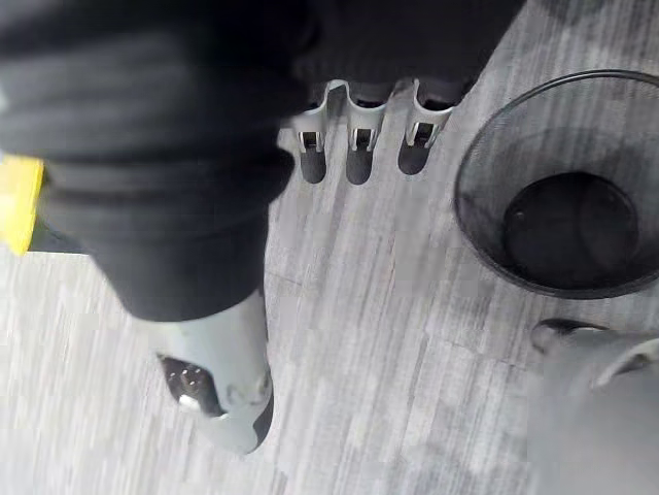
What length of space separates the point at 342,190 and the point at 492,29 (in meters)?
0.681

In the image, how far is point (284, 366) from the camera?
0.766 meters

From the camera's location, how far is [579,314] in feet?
1.600

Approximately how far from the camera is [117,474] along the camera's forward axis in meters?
0.983

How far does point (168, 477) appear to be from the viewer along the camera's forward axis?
904 millimetres

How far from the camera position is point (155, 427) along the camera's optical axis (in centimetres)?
95.7

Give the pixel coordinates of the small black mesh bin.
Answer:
(566, 186)

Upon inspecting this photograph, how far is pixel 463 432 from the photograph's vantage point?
1.797ft

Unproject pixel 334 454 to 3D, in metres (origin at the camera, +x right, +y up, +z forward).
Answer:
(0.028, -0.420, 0.667)

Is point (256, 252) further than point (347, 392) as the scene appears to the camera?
No

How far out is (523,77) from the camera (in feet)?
1.837

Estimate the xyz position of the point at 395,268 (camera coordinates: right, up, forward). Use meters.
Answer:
(0.155, -0.021, 0.640)

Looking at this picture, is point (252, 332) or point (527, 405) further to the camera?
point (527, 405)

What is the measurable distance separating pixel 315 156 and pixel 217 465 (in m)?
0.955

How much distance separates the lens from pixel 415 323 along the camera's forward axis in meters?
0.608

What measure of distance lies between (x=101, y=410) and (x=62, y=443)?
39.7 centimetres

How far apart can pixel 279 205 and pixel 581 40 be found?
0.692 metres

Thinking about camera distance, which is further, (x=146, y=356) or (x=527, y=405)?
(x=146, y=356)
